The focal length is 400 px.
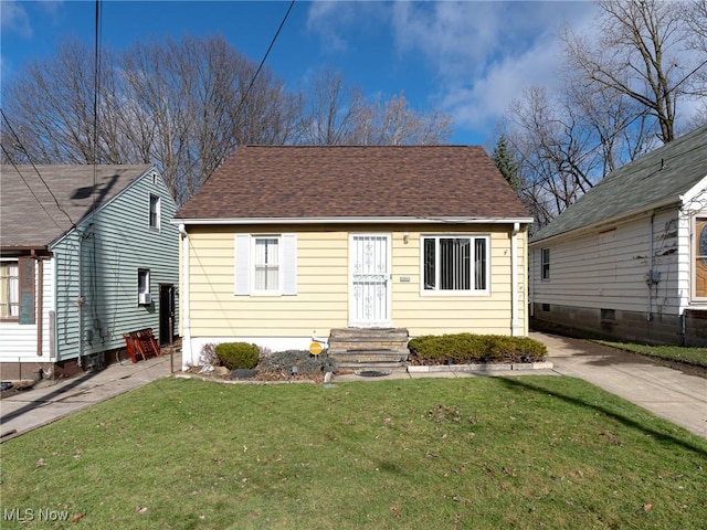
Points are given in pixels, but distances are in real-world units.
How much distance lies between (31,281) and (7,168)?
6552mm

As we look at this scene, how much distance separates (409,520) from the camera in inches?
124

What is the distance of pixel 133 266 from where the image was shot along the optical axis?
42.3ft

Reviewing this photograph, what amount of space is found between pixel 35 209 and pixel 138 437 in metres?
9.16

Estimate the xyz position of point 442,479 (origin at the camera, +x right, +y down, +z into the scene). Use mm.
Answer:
(832, 2011, 3750)

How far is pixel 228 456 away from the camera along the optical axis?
4426 millimetres

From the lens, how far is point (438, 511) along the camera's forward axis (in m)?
3.25

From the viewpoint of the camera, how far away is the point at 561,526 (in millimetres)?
3027

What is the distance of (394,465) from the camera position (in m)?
4.08

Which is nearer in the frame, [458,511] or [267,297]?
[458,511]

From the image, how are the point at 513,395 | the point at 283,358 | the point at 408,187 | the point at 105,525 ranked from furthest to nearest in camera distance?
the point at 408,187, the point at 283,358, the point at 513,395, the point at 105,525

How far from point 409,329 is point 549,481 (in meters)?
5.60

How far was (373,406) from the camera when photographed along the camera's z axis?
5949mm

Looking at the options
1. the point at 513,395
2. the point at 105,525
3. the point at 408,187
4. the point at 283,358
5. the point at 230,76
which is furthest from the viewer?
the point at 230,76

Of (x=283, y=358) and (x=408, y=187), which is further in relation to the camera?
(x=408, y=187)

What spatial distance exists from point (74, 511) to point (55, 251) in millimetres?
8119

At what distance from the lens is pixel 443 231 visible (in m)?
9.33

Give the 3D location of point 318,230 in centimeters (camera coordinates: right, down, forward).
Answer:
(-81, -81, 938)

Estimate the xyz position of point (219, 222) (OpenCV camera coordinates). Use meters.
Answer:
(-3.07, -0.97, 9.16)

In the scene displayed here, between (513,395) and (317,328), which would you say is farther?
(317,328)

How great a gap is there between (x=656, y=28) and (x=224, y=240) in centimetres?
2699

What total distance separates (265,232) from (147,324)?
7.02m

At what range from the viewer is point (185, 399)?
6.80 m
